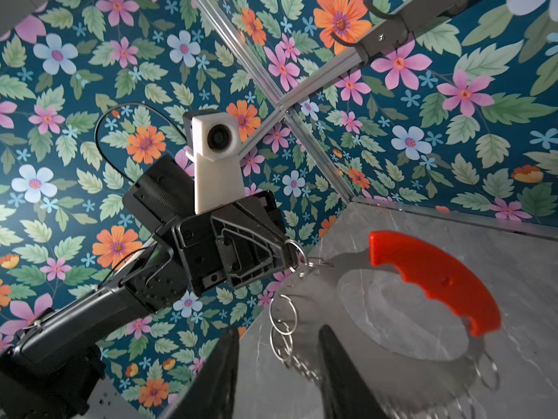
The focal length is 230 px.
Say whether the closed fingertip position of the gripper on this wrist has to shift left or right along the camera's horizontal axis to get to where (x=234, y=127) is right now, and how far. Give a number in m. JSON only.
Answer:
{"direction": "left", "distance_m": 0.034}

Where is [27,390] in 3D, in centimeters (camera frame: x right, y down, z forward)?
(-30.4, 20.2, 27.6)

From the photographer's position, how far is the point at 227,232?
185mm

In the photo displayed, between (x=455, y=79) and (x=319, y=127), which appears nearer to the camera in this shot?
(x=455, y=79)

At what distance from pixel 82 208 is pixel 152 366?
498mm

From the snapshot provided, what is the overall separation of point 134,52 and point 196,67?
0.162 m

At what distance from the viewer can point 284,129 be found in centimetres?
79.4

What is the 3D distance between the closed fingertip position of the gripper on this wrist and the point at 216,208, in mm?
119

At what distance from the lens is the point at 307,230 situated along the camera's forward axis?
0.881m

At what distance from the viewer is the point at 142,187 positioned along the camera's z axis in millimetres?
237

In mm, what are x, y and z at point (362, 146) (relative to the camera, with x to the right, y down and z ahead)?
(221, -156, 627)

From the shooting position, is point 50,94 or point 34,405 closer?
point 34,405

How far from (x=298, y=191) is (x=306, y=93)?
33.1cm

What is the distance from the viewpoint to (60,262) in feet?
2.041

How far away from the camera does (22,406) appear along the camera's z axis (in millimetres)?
277

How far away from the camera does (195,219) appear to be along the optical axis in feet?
0.609

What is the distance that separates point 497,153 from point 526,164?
38 mm

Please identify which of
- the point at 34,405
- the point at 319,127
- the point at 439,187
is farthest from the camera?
the point at 319,127

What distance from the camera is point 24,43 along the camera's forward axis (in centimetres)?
53.9

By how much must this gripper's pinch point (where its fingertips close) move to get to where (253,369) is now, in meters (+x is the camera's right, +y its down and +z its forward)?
(-0.065, 0.347, 0.533)

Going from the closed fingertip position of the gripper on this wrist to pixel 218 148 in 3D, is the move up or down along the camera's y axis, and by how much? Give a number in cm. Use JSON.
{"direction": "up", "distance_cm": 9.5}

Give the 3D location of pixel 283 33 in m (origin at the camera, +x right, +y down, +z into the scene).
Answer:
(0.008, -0.388, 0.547)

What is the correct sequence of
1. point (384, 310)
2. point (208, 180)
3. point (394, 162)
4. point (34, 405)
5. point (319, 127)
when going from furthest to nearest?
point (319, 127) > point (394, 162) > point (384, 310) > point (34, 405) > point (208, 180)

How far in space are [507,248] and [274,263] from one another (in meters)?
0.485

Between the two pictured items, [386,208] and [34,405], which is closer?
[34,405]

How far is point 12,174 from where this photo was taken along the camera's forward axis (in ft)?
1.837

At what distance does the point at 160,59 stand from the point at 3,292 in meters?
0.710
